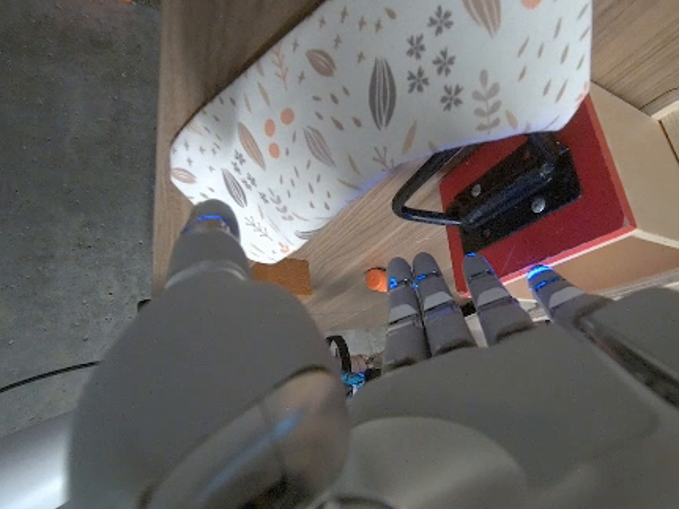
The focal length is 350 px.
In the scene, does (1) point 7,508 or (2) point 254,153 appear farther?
(1) point 7,508

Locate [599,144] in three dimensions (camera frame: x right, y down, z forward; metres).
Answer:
(0.129, -0.050, 0.164)

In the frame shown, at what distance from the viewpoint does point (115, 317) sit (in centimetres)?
76.2

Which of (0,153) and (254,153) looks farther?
(0,153)

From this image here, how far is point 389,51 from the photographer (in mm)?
114

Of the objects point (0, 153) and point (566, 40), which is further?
point (0, 153)

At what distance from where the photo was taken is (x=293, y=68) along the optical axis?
13.3cm

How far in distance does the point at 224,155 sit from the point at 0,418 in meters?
0.769

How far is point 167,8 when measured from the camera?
13.2 centimetres

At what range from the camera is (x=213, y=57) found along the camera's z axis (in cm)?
14.9

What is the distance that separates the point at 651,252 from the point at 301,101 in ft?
0.790

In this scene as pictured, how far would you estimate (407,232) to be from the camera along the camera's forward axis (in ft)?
1.213

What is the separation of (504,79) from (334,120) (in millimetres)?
58

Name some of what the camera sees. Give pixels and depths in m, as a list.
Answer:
- pen bag (397, 89): 0.116 m
- black handle (508, 197): 0.202 m

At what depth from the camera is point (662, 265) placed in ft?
0.691

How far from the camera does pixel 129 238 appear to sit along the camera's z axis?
0.820 meters

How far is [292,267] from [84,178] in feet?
2.211

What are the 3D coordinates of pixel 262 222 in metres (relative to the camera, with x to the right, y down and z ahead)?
(-0.042, -0.016, 0.198)
